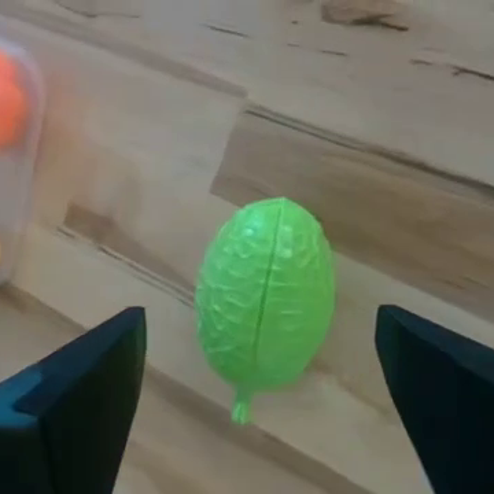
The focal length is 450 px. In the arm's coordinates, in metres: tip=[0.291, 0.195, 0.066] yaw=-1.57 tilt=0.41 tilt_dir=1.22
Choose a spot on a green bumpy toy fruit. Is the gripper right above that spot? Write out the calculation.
Green bumpy toy fruit: at (265, 283)
Spot straight below the gripper: (298, 281)
Offset right in the picture ≈ -0.010 m
Offset up in the picture ≈ -0.001 m
Picture right, in the arm's axes = (cos(yaw), sin(yaw)) = (cos(-1.57), sin(-1.57)) = (0.001, -1.000)
Picture up, in the arm's axes = (-sin(yaw), cos(yaw)) = (1.000, 0.001)
Move = offset right × picture right + offset up × picture up = -0.010 × (0.001, -1.000) + (-0.001) × (1.000, 0.001) = (-0.001, 0.010) m
Goal = tip + move = (0.291, 0.195) + (-0.001, 0.010) = (0.290, 0.205) m
Length of the move = √((-0.001)² + 0.010²) = 0.010 m
Lined up (within 0.02 m)? 0.010 < 0.02, so yes
